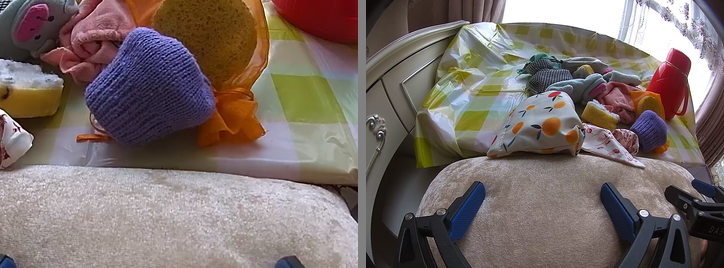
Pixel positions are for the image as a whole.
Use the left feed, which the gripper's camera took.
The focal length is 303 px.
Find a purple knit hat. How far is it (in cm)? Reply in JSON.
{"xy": [148, 95], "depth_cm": 16.1}
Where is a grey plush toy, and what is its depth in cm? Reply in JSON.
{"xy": [28, 24], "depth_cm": 21.7}
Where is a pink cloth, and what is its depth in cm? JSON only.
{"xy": [97, 29], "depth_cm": 21.9}
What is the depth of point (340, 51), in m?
0.248
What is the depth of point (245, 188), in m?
0.154
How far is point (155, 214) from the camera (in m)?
0.136
